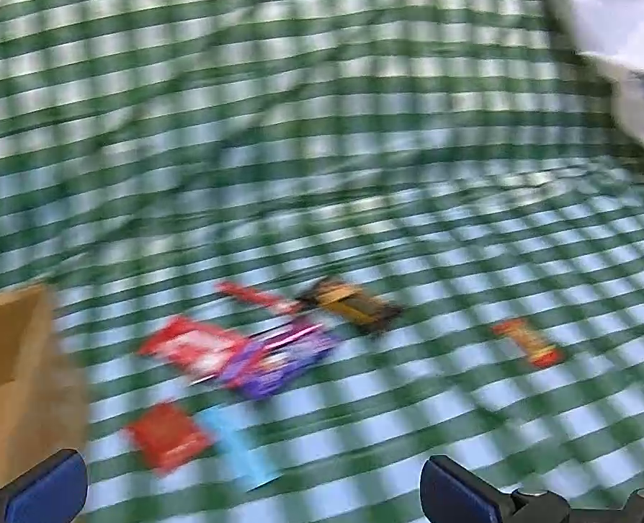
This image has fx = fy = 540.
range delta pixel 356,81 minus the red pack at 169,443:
31.5cm
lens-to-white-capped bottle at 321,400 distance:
white-capped bottle not found
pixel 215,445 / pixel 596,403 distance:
33.9cm
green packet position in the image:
not visible
